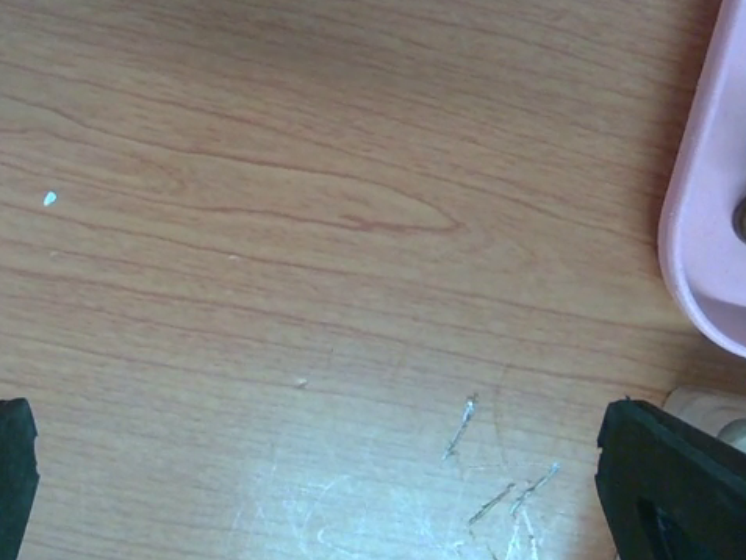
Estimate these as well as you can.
Question: Would the pink tray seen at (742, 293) remain out ahead of the end effector after it moves 18 centimetres forward? Return JSON.
Answer: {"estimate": false}

Question: Does the pink tray appear on the right-hand side relative to the gripper? Return JSON.
Answer: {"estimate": true}

